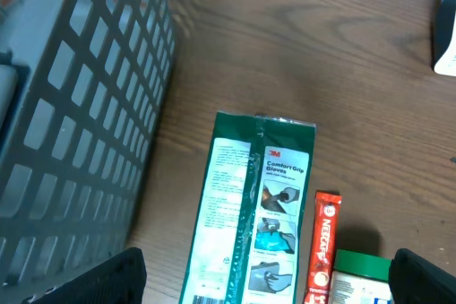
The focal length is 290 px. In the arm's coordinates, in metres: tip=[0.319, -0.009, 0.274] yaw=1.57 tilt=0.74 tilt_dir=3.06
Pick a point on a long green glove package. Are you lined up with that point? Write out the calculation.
Long green glove package: at (240, 279)
Spot straight below the gripper: (246, 249)
Offset right in the picture ≈ -0.006 m
Offset up in the picture ≈ -0.034 m
Picture right, in the arm's axes = (cos(yaw), sin(yaw)) = (cos(1.57), sin(1.57)) = (0.001, 1.000)
Picture up, in the arm's axes = (-sin(yaw), cos(yaw)) = (-1.000, 0.001)
Move = offset right × picture right + offset up × picture up = -0.006 × (0.001, 1.000) + (-0.034) × (-1.000, 0.001) = (0.034, -0.006) m
New position = tip + move = (0.319, -0.009) + (0.034, -0.006) = (0.353, -0.015) m
Length of the move = √(0.034² + (-0.006)²) = 0.035 m
Lined up (within 0.02 m)? 0.035 ≥ 0.02, so no
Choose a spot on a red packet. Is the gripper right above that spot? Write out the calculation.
Red packet: at (328, 201)
Spot straight below the gripper: (246, 249)
Offset right in the picture ≈ 0.104 m
Offset up in the picture ≈ 0.061 m
Picture right, in the arm's axes = (cos(yaw), sin(yaw)) = (cos(1.57), sin(1.57)) = (0.001, 1.000)
Picture up, in the arm's axes = (-sin(yaw), cos(yaw)) = (-1.000, 0.001)
Move = offset right × picture right + offset up × picture up = 0.104 × (0.001, 1.000) + 0.061 × (-1.000, 0.001) = (-0.061, 0.104) m
New position = tip + move = (0.319, -0.009) + (-0.061, 0.104) = (0.258, 0.095) m
Length of the move = √((-0.061)² + 0.104²) = 0.121 m
Lined up (within 0.02 m)? 0.121 ≥ 0.02, so no
